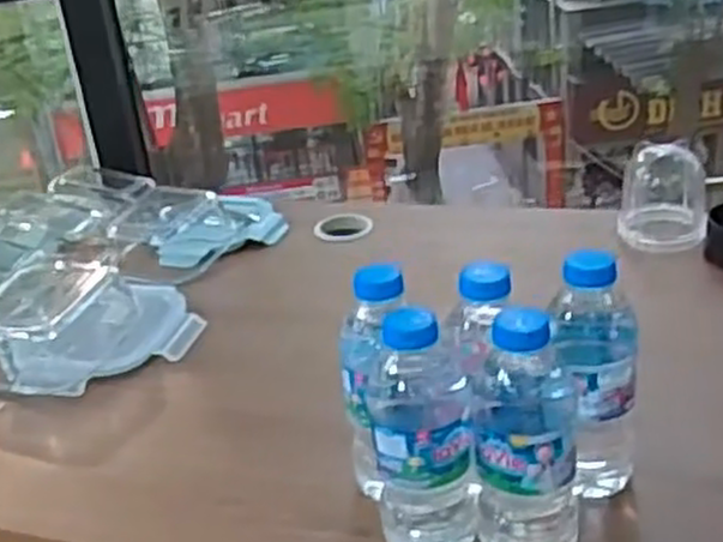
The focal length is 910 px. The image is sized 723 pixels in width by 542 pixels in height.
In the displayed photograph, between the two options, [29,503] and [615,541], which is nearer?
[615,541]

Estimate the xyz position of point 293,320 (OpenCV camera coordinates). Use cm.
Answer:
(-6.5, 4.8, 87.0)

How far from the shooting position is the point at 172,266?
995 millimetres

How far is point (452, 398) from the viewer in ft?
1.774

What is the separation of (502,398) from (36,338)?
47.3 cm

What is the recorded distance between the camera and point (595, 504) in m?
0.614

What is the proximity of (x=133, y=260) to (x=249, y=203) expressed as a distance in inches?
5.89

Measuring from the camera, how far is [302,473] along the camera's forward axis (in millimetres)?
676

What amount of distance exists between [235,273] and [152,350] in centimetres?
16.5

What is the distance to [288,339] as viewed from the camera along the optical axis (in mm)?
839

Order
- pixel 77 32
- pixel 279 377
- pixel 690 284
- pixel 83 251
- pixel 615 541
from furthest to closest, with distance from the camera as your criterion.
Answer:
1. pixel 77 32
2. pixel 83 251
3. pixel 690 284
4. pixel 279 377
5. pixel 615 541

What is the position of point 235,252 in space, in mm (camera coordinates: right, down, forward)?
(-139, -21, 1004)

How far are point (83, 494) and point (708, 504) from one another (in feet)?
1.433

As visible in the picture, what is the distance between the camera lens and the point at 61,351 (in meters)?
0.812

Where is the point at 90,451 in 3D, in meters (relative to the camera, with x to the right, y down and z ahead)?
(-0.215, 0.143, 0.715)

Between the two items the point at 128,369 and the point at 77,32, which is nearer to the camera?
the point at 128,369

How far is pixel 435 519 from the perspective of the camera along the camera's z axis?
0.577 m

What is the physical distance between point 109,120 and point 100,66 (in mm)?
73

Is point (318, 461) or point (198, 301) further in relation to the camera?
point (198, 301)

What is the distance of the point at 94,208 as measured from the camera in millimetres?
1072

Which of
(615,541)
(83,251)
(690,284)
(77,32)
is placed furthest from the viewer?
(77,32)

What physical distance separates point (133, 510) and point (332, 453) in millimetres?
151

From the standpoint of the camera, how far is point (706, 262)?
87.7 centimetres
